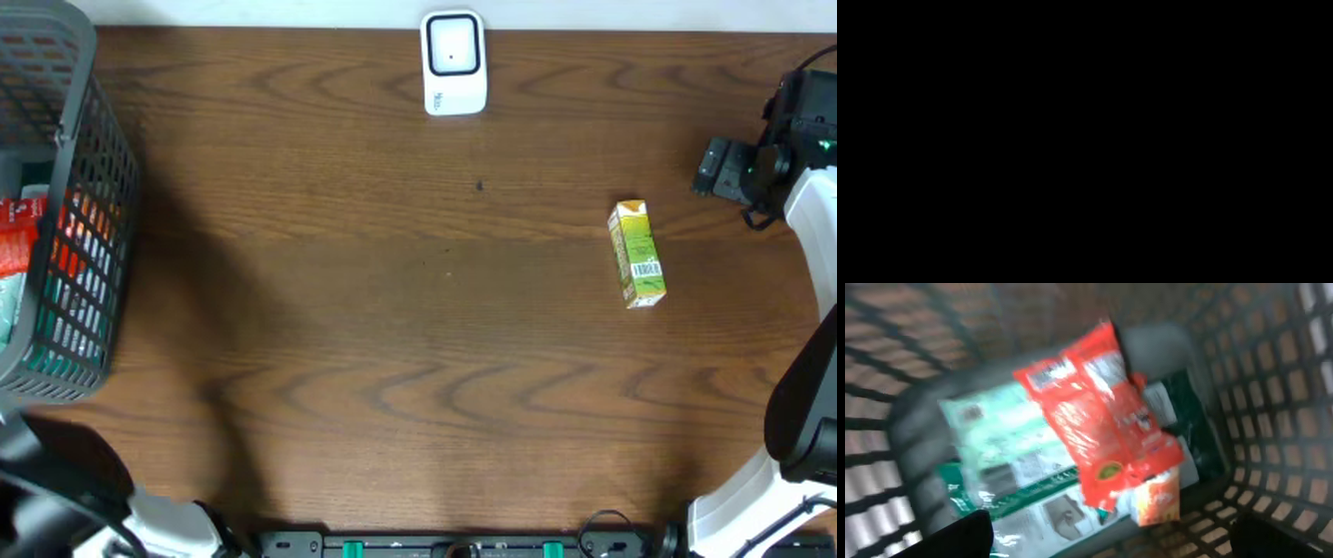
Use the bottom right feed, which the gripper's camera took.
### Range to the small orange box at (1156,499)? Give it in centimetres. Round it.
Roughly 29 cm.

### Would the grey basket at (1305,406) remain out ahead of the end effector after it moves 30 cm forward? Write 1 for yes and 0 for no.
0

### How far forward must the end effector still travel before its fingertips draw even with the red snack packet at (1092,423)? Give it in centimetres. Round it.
Roughly 16 cm ahead of the tips.

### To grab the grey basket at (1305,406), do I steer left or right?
Right, judging by the image.

